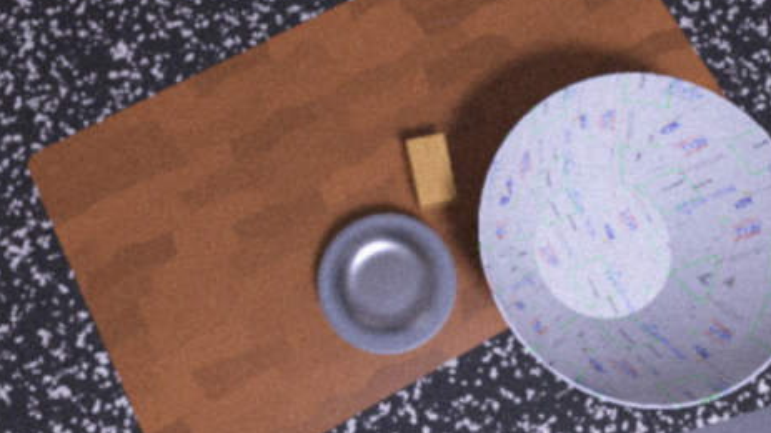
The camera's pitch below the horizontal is 81 degrees.
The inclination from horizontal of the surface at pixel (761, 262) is 62 degrees.
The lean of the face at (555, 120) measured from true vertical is 27 degrees.
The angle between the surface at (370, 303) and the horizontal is 1 degree.
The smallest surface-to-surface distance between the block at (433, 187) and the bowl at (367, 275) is 1.0 cm.
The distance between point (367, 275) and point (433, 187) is 8.7 cm.
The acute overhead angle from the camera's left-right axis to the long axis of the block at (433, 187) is 79 degrees.
